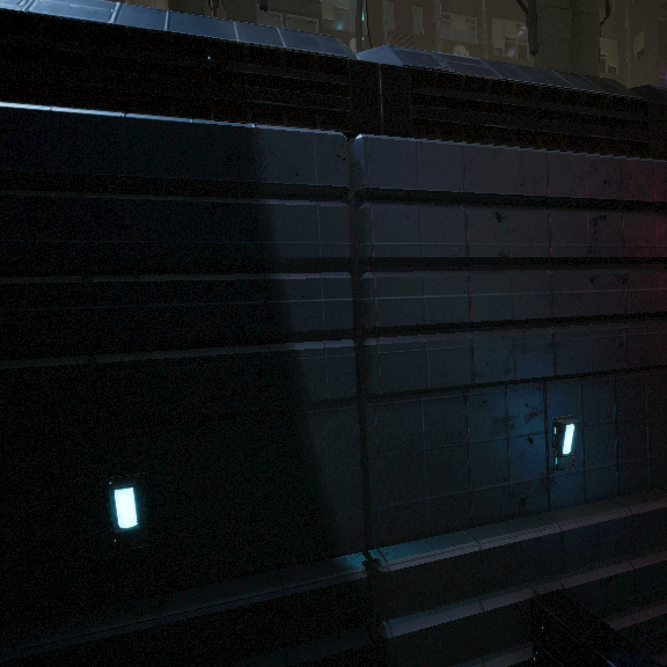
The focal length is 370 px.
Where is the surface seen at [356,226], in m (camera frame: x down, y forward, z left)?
(-1.51, 5.28, -0.31)

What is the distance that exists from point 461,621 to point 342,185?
6503 millimetres

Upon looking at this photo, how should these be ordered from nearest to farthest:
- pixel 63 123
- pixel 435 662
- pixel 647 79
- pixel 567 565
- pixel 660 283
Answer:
1. pixel 63 123
2. pixel 435 662
3. pixel 567 565
4. pixel 660 283
5. pixel 647 79

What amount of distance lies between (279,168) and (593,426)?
657cm

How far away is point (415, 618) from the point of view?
535 centimetres

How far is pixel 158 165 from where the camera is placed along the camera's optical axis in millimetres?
4360

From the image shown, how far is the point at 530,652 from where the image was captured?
5856mm

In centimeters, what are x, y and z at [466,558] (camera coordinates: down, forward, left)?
(334, 549, -196)

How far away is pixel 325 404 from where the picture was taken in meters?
5.13

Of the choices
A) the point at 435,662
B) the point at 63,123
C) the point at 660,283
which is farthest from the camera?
the point at 660,283

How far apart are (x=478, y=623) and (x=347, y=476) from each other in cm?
308

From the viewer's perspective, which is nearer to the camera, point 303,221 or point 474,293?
point 303,221

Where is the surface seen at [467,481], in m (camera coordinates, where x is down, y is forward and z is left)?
(2.29, 5.76, -2.06)

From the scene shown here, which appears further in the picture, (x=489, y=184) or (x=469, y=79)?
(x=469, y=79)

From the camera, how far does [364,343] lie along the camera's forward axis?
5.26 metres

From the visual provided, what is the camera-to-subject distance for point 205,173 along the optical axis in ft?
14.8

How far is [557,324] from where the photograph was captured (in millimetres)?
6284

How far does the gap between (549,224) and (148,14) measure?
6.64m

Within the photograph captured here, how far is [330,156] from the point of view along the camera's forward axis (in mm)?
4975

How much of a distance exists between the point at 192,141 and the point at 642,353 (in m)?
7.73

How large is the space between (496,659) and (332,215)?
23.4ft

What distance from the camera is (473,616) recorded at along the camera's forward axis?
551 centimetres

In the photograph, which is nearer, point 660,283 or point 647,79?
point 660,283
